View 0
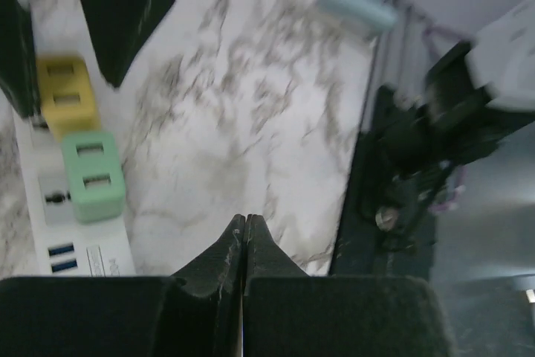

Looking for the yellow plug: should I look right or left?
left
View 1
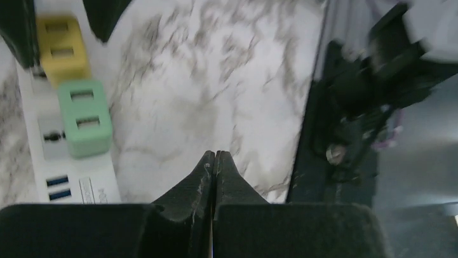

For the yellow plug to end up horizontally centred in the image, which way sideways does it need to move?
right
